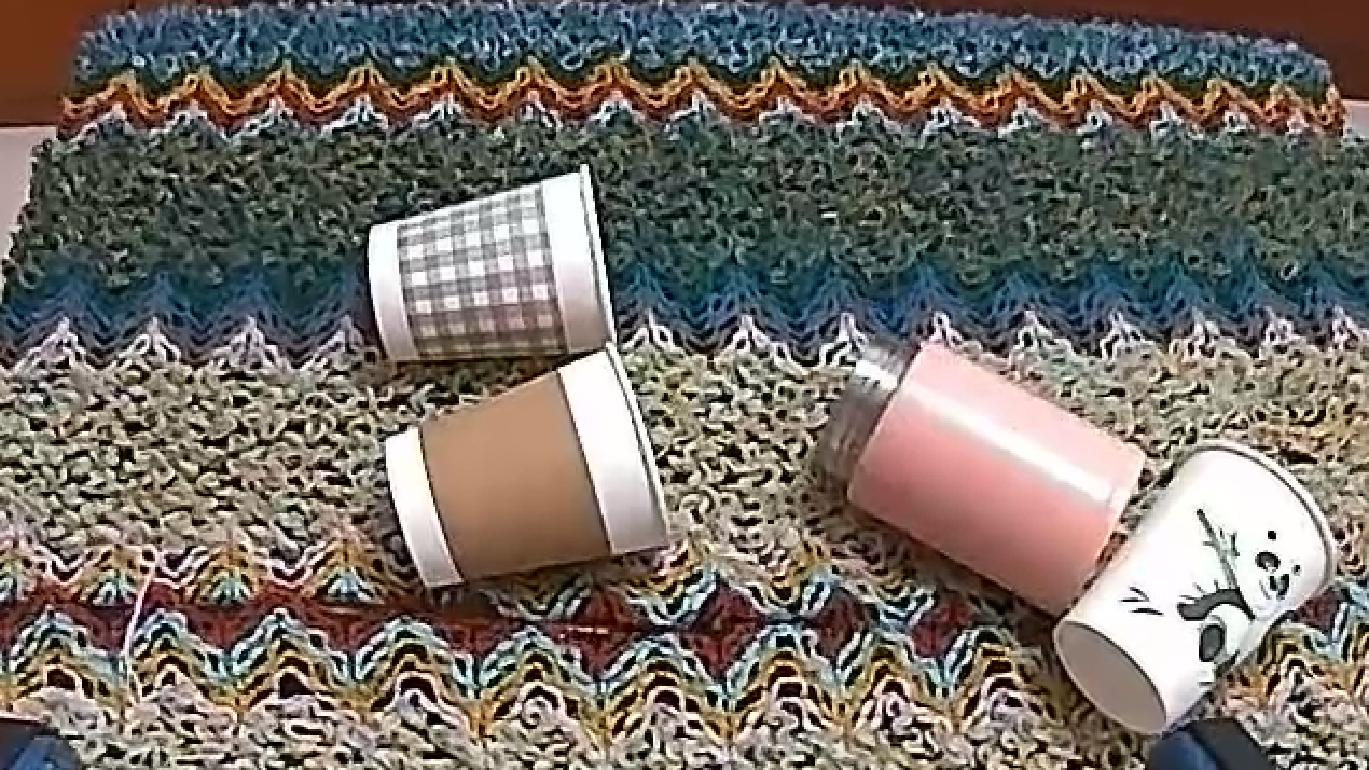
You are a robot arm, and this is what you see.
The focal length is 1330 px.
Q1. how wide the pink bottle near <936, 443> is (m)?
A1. 0.062m

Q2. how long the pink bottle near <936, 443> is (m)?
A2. 0.103m

